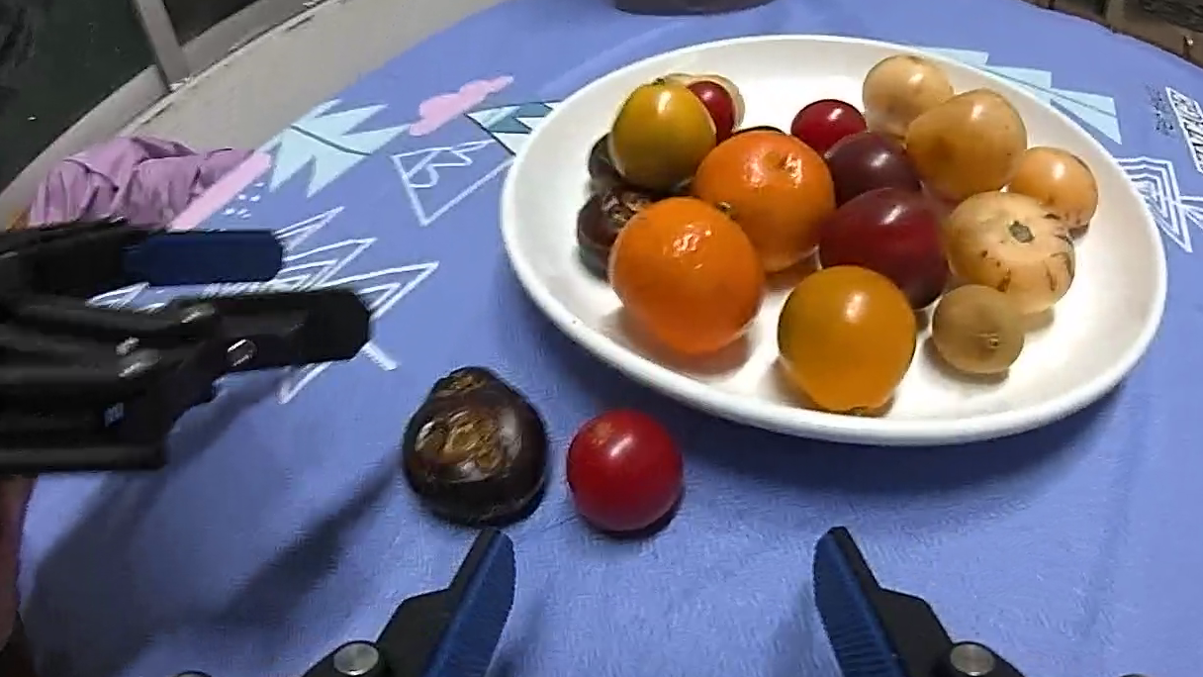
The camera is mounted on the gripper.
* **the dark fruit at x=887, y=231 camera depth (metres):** 0.166
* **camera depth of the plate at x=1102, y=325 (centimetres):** 16.3
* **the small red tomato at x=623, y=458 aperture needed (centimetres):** 2.9
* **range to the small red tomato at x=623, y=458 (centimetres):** 14.4
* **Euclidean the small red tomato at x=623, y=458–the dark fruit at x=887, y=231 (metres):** 0.101
